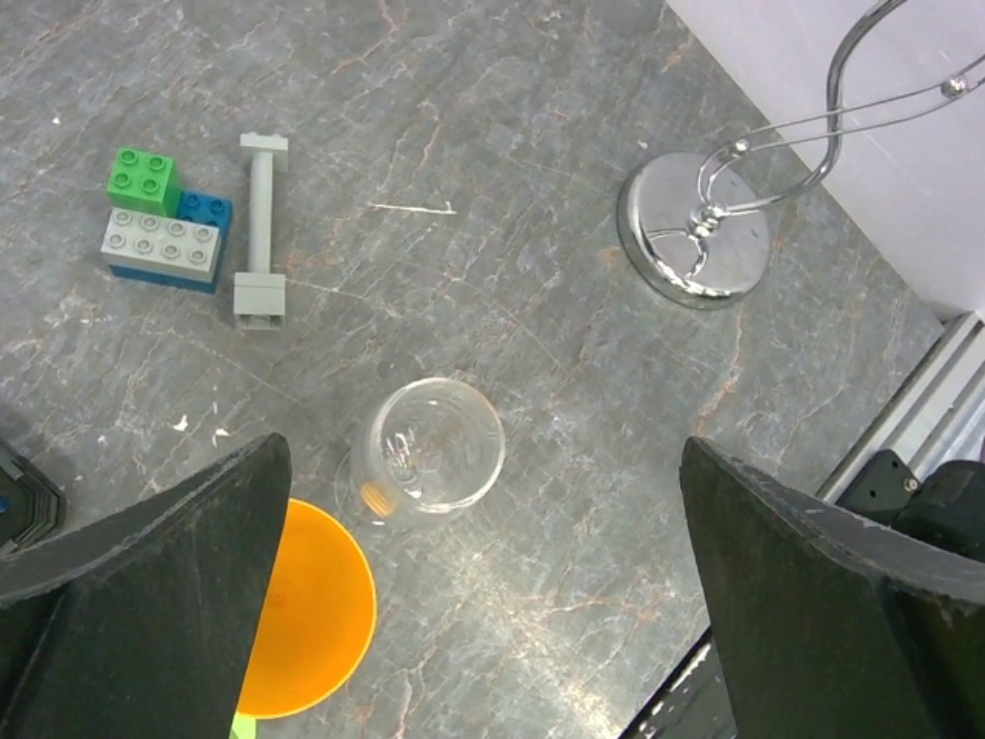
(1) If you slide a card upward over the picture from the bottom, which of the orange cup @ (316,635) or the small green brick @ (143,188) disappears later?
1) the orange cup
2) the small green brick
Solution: 2
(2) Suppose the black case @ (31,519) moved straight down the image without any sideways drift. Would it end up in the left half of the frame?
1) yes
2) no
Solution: 1
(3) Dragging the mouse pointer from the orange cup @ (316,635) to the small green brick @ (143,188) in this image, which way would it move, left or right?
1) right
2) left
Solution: 2
